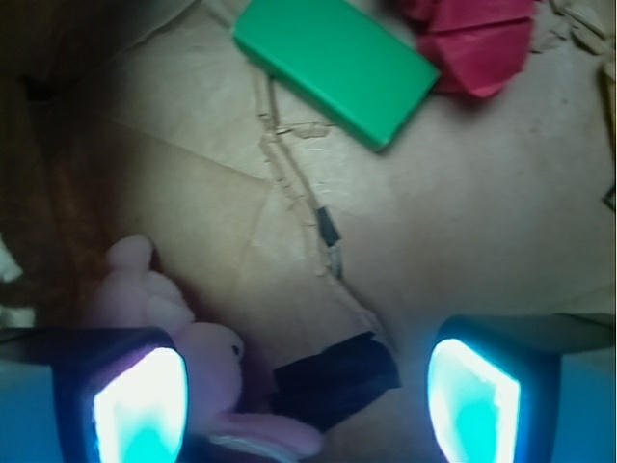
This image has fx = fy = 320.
what depth is pixel [57, 57] at
Give it in inches. Number only.
4.7
From the camera, how far is pixel [446, 131]? Give it in inches. Number only.
4.2
distance from camera to pixel [99, 54]? Give it in inches. Number only.
5.0
